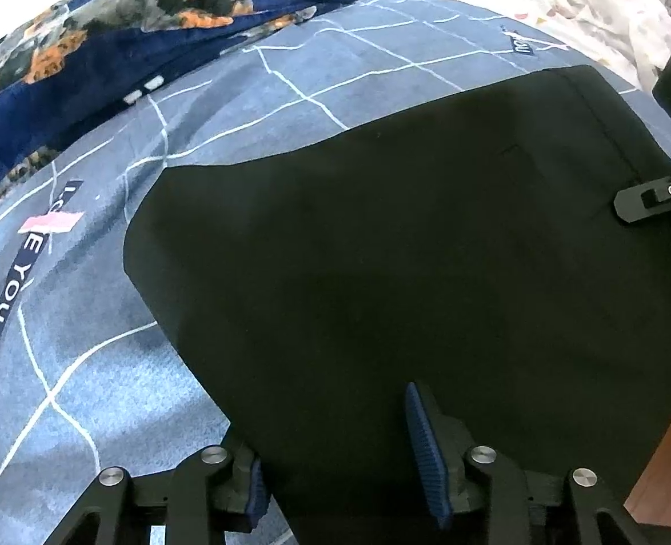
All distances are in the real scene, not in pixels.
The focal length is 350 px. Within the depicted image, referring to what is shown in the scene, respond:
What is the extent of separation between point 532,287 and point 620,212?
0.269 ft

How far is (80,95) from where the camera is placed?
255 mm

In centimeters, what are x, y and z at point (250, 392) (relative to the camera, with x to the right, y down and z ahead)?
(-2.7, 3.8, 10.5)

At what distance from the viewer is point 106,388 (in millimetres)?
142

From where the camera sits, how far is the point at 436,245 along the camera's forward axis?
0.142 m

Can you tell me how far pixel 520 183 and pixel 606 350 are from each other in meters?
0.093

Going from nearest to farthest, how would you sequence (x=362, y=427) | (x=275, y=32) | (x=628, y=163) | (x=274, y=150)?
1. (x=362, y=427)
2. (x=628, y=163)
3. (x=274, y=150)
4. (x=275, y=32)

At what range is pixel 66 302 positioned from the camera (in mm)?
170

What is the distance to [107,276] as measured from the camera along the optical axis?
0.178m

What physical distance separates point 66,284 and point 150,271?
10.9cm

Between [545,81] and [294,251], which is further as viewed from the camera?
[545,81]

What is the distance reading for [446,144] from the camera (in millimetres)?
162

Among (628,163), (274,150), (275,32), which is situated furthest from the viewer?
(275,32)

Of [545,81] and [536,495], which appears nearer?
[536,495]

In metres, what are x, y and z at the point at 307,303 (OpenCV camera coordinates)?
(-0.010, 0.011, 0.124)

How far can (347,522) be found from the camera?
93 mm

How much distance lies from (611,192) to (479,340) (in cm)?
13.1

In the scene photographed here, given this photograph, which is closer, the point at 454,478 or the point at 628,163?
the point at 454,478

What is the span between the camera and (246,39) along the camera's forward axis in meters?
0.349

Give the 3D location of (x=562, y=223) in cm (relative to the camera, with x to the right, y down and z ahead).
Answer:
(11.5, -2.7, 15.2)

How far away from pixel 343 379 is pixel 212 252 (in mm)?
68

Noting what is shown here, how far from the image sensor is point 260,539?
10.6 centimetres

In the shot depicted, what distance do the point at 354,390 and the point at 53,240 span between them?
247 mm
